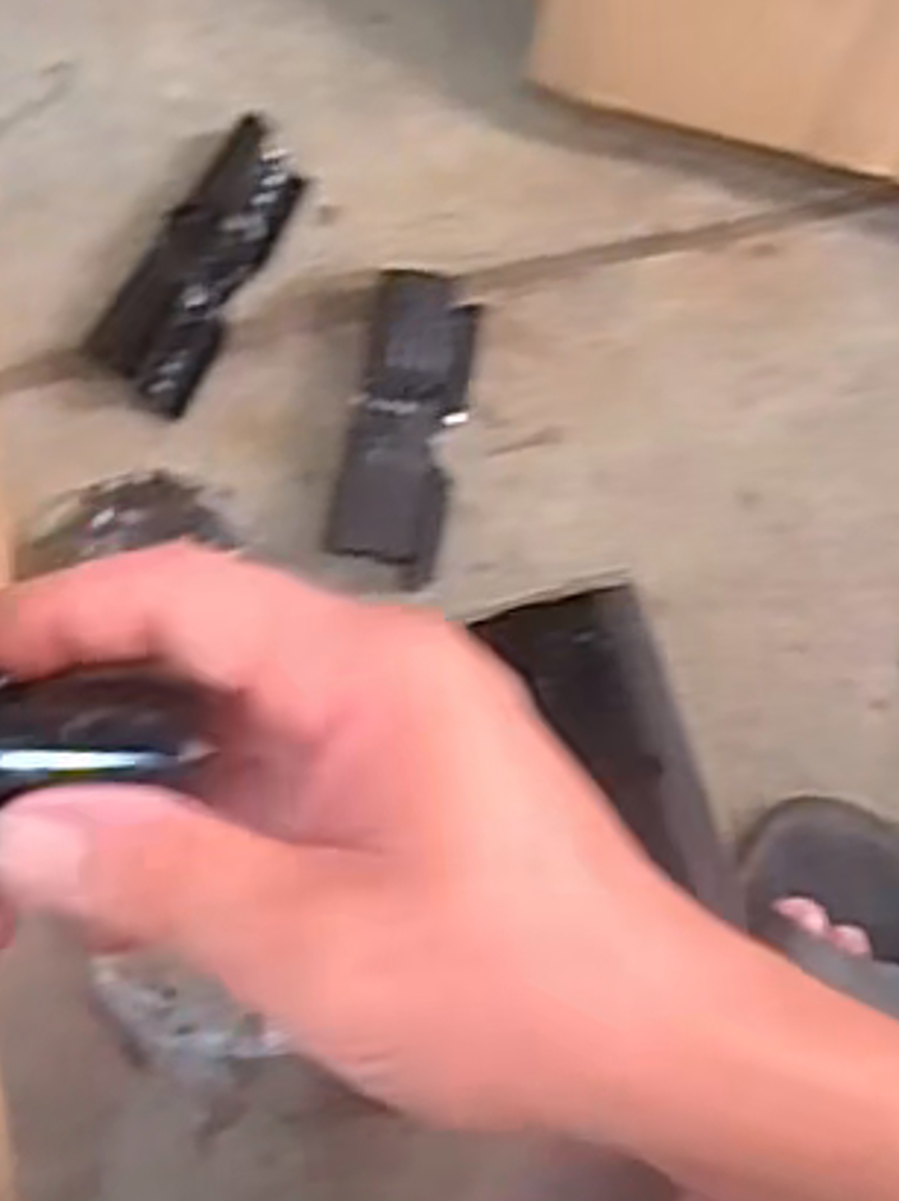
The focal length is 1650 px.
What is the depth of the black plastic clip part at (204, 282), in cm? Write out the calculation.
Edge pixels: (282, 149), (121, 391)
Actual size ≈ 13.2 cm
Size in the image = √((282 - 121)² + (391 - 149)²) = 291 px
Depth = focal length · actual size / size in the image = 1650 · 13.2 / 291 = 74.8 cm
